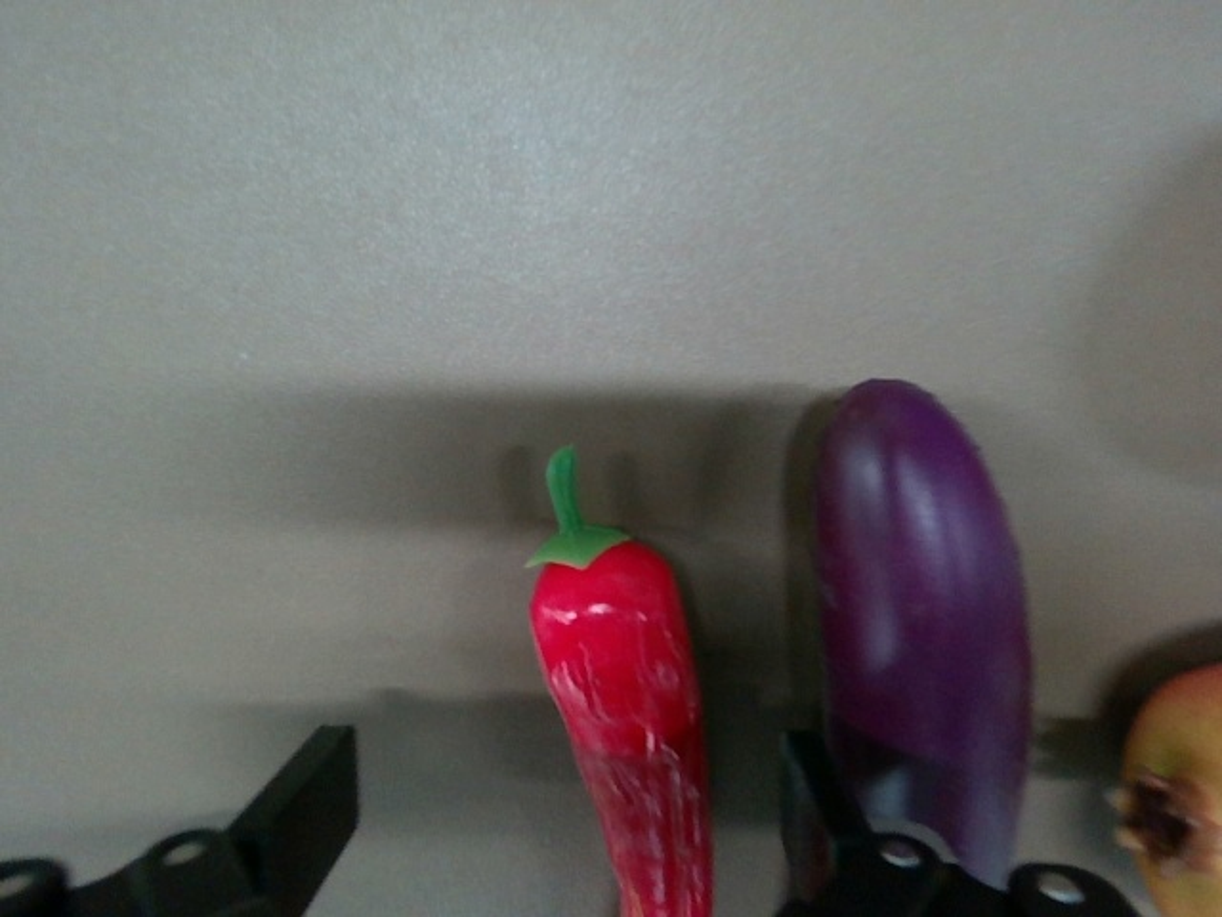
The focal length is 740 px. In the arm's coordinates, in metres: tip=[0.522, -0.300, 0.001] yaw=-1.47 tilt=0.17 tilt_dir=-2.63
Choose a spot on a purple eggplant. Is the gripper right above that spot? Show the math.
Purple eggplant: pixel (927, 633)
Spot straight below the gripper: (570, 746)
Error right in the picture ≈ 0.066 m
Error up in the picture ≈ 0.037 m
Picture right, in the arm's axes = (cos(yaw), sin(yaw)) = (cos(-1.47), sin(-1.47)) = (0.101, -0.995)
Picture up, in the arm's axes = (-sin(yaw), cos(yaw)) = (0.995, 0.101)
Move = error right * picture right + error up * picture up = 0.066 * (0.101, -0.995) + 0.037 * (0.995, 0.101) = (0.043, -0.062) m
New position = tip + move = (0.522, -0.300) + (0.043, -0.062) = (0.565, -0.362) m
Length of the move = sqrt(0.043^2 + (-0.062)^2) = 0.075 m
Lined up (within 0.02 m)? 0.075 >= 0.02, so no
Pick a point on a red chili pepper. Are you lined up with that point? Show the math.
Red chili pepper: pixel (621, 669)
Spot straight below the gripper: (570, 746)
Error right in the picture ≈ 0.011 m
Error up in the picture ≈ 0.026 m
Picture right, in the arm's axes = (cos(yaw), sin(yaw)) = (cos(-1.47), sin(-1.47)) = (0.101, -0.995)
Picture up, in the arm's axes = (-sin(yaw), cos(yaw)) = (0.995, 0.101)
Move = error right * picture right + error up * picture up = 0.011 * (0.101, -0.995) + 0.026 * (0.995, 0.101) = (0.027, -0.008) m
New position = tip + move = (0.522, -0.300) + (0.027, -0.008) = (0.549, -0.308) m
Length of the move = sqrt(0.027^2 + (-0.008)^2) = 0.028 m
Lined up (within 0.02 m)? 0.028 >= 0.02, so no
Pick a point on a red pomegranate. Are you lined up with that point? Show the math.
Red pomegranate: pixel (1169, 791)
Spot straight below the gripper: (570, 746)
Error right in the picture ≈ 0.122 m
Error up in the picture ≈ -0.002 m
Picture right, in the arm's axes = (cos(yaw), sin(yaw)) = (cos(-1.47), sin(-1.47)) = (0.101, -0.995)
Picture up, in the arm's axes = (-sin(yaw), cos(yaw)) = (0.995, 0.101)
Move = error right * picture right + error up * picture up = 0.122 * (0.101, -0.995) + (-0.002) * (0.995, 0.101) = (0.010, -0.122) m
New position = tip + move = (0.522, -0.300) + (0.010, -0.122) = (0.532, -0.422) m
Length of the move = sqrt(0.010^2 + (-0.122)^2) = 0.122 m
Lined up (within 0.02 m)? 0.122 >= 0.02, so no
